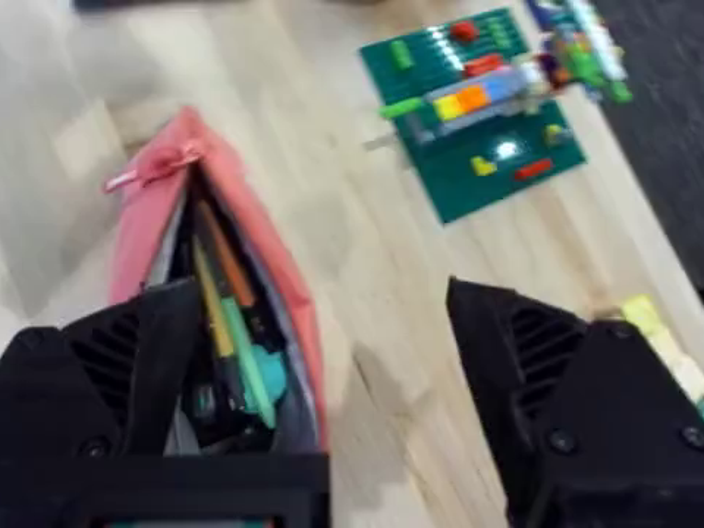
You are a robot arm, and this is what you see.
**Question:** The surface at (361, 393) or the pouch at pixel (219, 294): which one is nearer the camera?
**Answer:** the pouch at pixel (219, 294)

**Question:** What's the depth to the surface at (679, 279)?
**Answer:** Depth: 49.3 centimetres.

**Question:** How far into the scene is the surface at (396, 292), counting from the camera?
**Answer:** 40.4 centimetres or so.

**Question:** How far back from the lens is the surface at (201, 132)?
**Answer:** It's 28.4 centimetres away.

